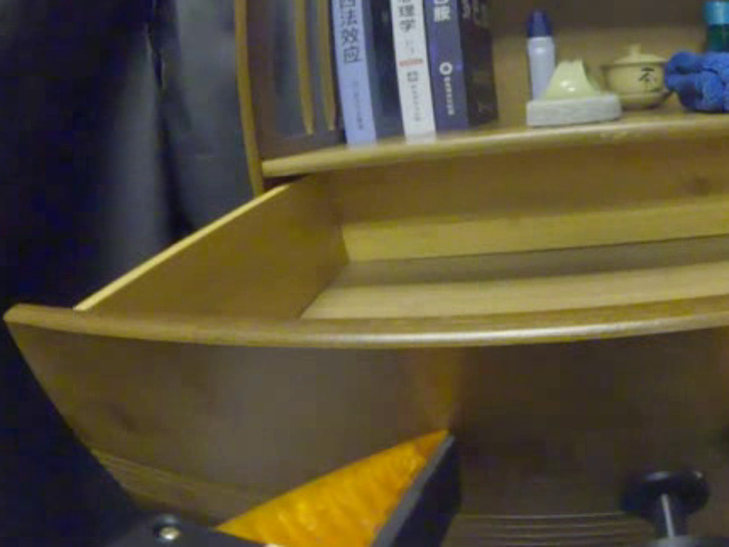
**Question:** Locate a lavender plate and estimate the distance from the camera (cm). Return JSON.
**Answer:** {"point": null, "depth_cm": null}

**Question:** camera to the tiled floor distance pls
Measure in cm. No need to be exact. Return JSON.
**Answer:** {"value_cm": null}

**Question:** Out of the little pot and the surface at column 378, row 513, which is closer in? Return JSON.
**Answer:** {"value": "surface at column 378, row 513"}

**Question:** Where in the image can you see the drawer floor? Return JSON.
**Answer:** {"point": [621, 275]}

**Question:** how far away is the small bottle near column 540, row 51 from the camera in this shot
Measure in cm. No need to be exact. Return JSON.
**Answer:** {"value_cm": 54}

